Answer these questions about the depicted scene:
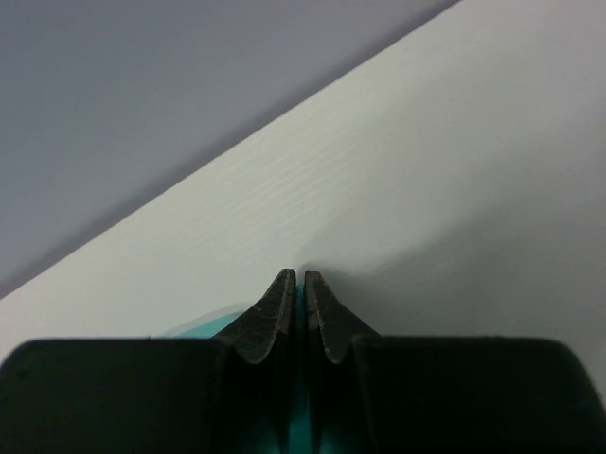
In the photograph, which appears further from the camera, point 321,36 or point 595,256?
point 321,36

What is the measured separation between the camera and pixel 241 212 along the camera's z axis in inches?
6.72

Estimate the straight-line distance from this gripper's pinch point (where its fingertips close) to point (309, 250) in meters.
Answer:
0.011

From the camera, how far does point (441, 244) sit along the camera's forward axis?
0.131 m

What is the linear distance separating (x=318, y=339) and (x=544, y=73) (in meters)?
0.122

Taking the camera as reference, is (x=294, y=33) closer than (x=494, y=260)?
No

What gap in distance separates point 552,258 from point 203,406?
123 millimetres

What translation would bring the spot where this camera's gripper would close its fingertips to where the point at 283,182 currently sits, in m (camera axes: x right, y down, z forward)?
(-0.005, -0.038, 0.015)

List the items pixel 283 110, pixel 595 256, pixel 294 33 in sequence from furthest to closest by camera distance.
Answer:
pixel 283 110
pixel 294 33
pixel 595 256

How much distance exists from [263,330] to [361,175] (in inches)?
3.36

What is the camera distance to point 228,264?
170 millimetres

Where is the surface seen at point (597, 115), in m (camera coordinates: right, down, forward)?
(0.096, -0.036, 0.120)

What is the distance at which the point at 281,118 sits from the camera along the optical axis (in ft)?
0.557

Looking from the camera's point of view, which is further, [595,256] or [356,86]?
[356,86]

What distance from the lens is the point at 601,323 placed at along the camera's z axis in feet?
0.368

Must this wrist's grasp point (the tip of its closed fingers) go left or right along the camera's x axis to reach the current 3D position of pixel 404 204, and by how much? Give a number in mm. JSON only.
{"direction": "right", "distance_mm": 42}

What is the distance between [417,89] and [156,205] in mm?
136

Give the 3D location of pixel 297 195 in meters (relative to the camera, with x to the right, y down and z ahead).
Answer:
(-0.001, -0.013, 0.160)

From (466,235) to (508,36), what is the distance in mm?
75

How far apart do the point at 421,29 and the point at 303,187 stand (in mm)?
80

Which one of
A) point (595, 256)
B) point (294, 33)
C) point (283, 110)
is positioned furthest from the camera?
point (283, 110)

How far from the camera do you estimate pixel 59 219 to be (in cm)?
20.2

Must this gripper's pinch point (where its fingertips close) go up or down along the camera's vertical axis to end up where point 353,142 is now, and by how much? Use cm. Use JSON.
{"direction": "up", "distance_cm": 5.3}

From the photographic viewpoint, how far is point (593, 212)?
117 mm

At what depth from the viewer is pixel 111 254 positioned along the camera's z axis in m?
0.200

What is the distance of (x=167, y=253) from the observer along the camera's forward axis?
7.27 inches

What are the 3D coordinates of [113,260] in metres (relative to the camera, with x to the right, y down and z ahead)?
(-0.101, 0.019, 0.199)
